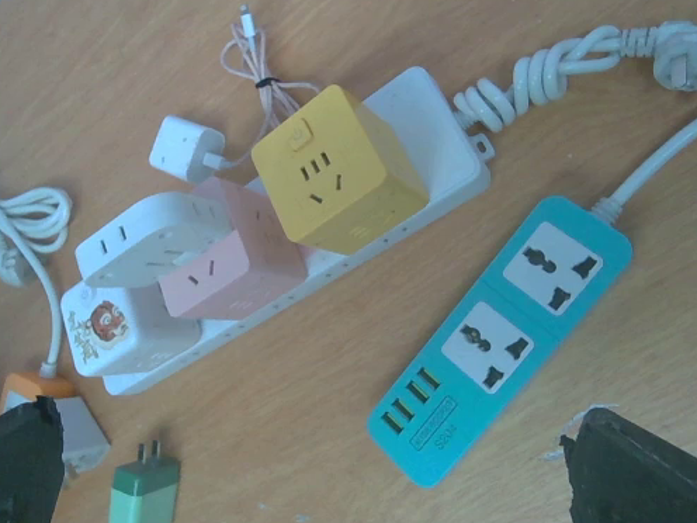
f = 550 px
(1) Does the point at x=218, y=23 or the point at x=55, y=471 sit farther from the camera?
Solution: the point at x=218, y=23
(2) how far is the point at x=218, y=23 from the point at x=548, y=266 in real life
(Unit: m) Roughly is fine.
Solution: 0.31 metres
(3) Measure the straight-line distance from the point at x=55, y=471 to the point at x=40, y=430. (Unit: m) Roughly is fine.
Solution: 0.01 metres
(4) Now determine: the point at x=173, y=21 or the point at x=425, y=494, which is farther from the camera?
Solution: the point at x=173, y=21
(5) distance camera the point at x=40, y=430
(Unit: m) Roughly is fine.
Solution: 0.09 metres
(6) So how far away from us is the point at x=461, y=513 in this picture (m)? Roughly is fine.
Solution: 0.30 metres
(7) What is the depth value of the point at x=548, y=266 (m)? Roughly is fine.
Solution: 0.27 metres
